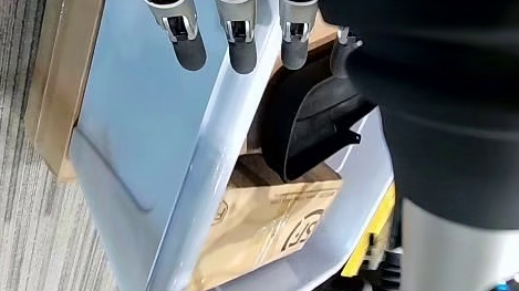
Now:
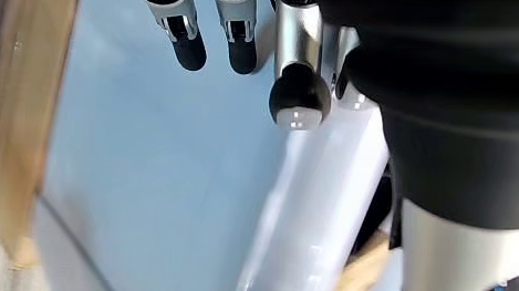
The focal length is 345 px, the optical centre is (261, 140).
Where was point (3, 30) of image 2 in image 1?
[48, 0]
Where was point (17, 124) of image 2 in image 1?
[60, 76]
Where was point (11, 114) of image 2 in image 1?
[56, 68]
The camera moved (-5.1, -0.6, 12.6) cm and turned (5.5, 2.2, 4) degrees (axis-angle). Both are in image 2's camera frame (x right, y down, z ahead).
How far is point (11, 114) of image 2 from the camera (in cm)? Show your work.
Same point in image 1: (56, 68)
Lens distortion: small
With the camera's turn undone = (56, 68) rotated by (-5.5, -2.2, -4) degrees = (37, 116)
Disparity in x = 37 - 11 = 26 px
Pixels from centre = 37 - 261 = -224 px
Depth = (focal length * move right - pixels from centre * move ahead) / disparity = (345 * (-5.1) - (-224) * 12.6) / 26 = (-1759.5 - (-2822.4)) / 26 = 1062.9 / 26 = 40.9 cm
